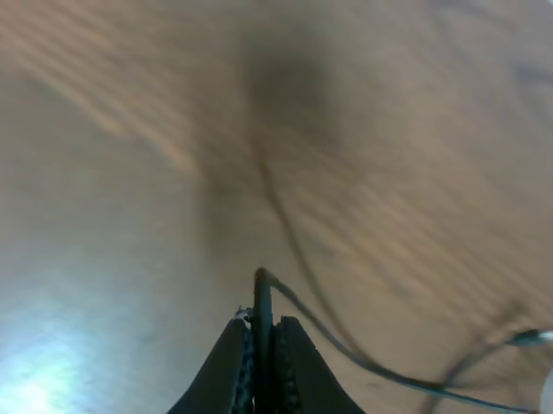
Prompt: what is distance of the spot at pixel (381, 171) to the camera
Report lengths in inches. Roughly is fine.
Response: Roughly 12 inches.

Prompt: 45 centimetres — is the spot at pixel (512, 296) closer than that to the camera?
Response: Yes

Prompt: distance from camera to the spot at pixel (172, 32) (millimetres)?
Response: That's 268 millimetres.

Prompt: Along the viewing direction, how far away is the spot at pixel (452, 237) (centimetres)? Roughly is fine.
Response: It's 32 centimetres away.

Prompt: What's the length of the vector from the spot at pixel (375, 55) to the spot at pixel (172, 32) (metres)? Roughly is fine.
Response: Estimated: 0.17 metres.

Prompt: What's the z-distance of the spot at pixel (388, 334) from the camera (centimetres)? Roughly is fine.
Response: 30 centimetres from the camera.

